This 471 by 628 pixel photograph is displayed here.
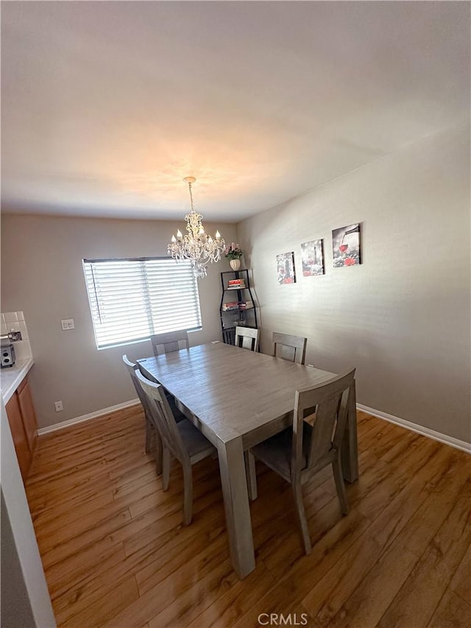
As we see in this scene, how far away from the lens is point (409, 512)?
1509mm

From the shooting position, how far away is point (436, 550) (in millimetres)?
1299

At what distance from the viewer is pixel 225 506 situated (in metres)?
1.26

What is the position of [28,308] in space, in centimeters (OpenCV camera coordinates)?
(-229, -6, 271)

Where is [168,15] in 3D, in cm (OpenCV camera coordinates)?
(-24, -105, 86)

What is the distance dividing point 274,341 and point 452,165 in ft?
6.37

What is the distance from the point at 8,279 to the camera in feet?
8.54

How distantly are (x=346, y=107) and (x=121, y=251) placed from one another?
9.21 feet

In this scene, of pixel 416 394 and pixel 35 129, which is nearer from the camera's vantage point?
pixel 35 129

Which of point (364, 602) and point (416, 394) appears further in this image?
point (416, 394)

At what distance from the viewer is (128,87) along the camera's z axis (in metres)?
1.16

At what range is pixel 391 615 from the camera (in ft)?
3.52

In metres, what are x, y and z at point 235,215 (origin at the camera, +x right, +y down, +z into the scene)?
(-0.01, -1.44, 3.59)

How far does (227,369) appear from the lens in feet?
7.01

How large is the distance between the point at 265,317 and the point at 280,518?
8.49 ft

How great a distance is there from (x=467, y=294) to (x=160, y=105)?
7.90 ft

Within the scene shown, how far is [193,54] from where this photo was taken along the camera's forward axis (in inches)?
40.6

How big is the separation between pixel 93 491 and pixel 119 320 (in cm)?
194

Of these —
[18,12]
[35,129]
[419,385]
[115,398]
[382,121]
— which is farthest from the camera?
[115,398]

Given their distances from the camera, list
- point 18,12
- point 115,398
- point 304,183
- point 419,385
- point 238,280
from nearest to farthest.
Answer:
1. point 18,12
2. point 419,385
3. point 304,183
4. point 115,398
5. point 238,280

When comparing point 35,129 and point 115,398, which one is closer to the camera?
point 35,129

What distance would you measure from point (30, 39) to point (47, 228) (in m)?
2.33

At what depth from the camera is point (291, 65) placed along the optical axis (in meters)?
1.13
